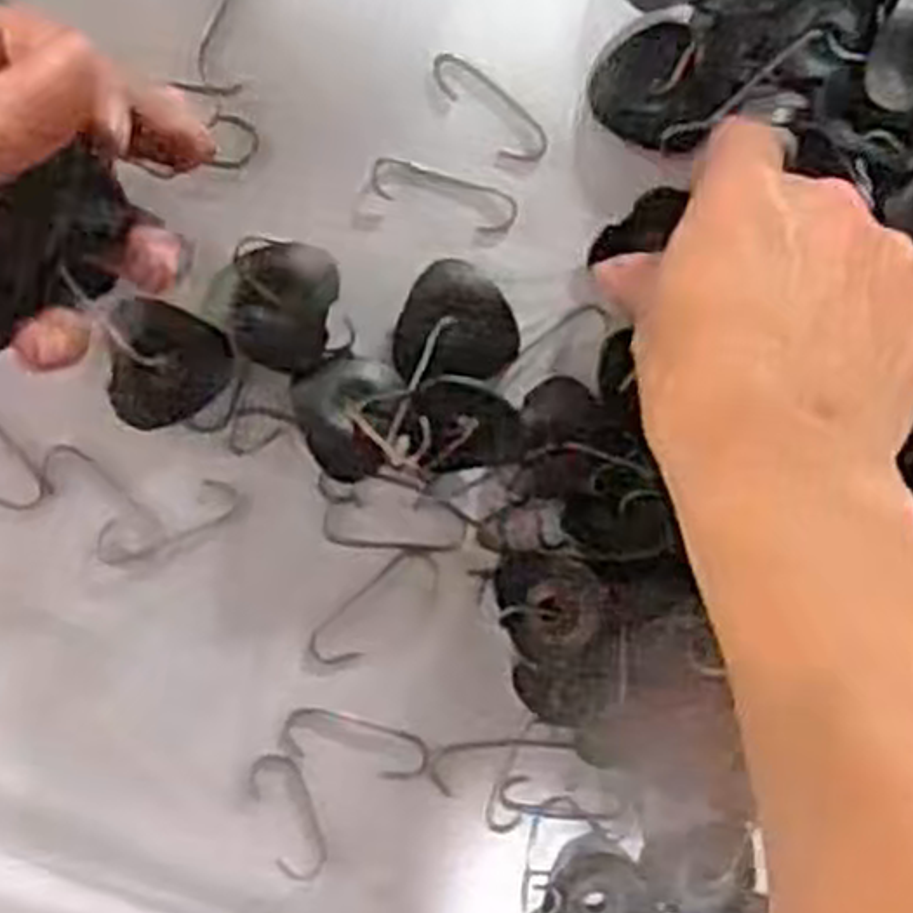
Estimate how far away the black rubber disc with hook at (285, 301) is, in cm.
38.9
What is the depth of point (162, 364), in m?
0.384
